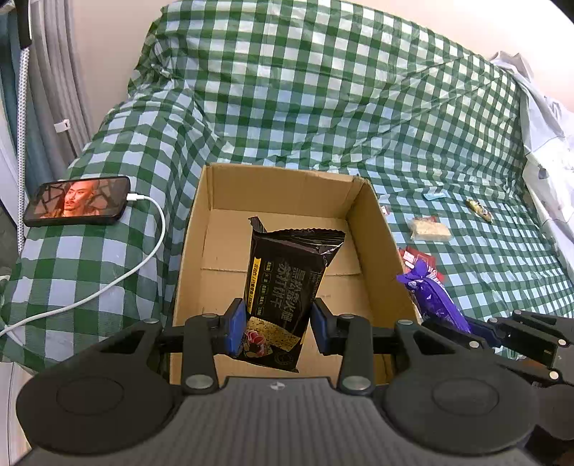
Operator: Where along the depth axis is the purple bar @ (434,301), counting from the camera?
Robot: 16.0 cm
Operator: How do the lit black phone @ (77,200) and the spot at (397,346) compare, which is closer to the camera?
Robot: the spot at (397,346)
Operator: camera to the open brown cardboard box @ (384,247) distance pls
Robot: 37.9 cm
